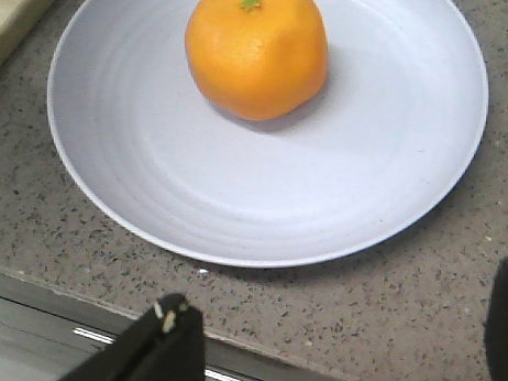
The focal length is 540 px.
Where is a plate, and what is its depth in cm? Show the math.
Position in the image: (316, 184)
Opposite edges: (48, 98), (486, 98)
Size in the image = 486 - 48 = 438 px
Actual size ~ 22.3 cm
Depth = focal length * actual size / size in the image = 540 * 22.3 / 438 = 27.5 cm
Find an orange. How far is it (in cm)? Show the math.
Position in the image: (254, 33)
Opposite edges: (188, 63), (325, 36)
Size in the image = sqrt((325 - 188)**2 + (63 - 36)**2) = 140 px
Actual size ~ 7.1 cm
Depth = focal length * actual size / size in the image = 540 * 7.1 / 140 = 27.4 cm
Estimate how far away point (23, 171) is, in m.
0.287
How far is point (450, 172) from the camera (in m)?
0.270
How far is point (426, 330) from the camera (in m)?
0.252
